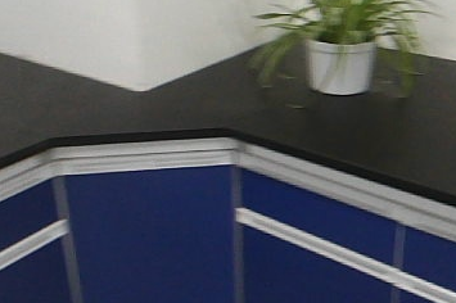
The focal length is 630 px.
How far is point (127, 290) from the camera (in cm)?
151.1
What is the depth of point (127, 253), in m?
1.468
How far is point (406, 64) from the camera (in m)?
1.560
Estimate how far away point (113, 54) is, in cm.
153.2
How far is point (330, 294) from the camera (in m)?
1.376
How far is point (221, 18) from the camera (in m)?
1.694
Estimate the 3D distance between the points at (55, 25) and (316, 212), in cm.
86.1
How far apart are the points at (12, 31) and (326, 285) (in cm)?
112.4
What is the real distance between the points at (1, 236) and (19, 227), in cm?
4.0
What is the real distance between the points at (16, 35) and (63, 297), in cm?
76.7
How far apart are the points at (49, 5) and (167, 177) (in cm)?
59.8
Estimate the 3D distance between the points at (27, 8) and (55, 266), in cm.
72.2
